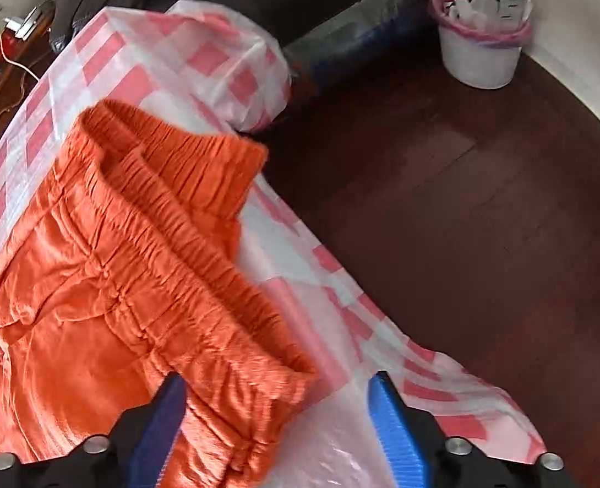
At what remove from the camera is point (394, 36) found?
70.8 centimetres

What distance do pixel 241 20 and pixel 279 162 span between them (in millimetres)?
428

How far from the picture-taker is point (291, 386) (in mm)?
116

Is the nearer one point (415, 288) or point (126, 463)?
point (126, 463)

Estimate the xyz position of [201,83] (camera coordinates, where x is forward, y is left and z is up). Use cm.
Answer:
(47.5, 14.7, 25.5)

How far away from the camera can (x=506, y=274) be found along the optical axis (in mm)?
637

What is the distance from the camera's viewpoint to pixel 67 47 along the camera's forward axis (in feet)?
1.086

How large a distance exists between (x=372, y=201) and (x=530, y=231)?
378mm

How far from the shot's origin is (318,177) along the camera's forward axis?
0.830 meters

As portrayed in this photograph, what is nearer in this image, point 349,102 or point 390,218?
point 390,218

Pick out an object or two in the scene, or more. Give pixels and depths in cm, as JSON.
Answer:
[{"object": "dark wooden floor", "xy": [522, 236], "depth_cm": 64.0}, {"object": "pink liner", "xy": [482, 36], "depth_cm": 54.8}]

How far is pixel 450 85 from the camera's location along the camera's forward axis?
2.530ft

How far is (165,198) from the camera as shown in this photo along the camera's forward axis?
0.150 m

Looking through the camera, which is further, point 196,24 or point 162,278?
point 196,24

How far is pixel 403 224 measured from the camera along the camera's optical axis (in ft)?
2.413

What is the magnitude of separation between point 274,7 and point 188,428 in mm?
646

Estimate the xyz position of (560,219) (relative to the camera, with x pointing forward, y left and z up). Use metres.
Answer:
(0.614, -0.601, 0.082)

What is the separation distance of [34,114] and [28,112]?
0.037 m
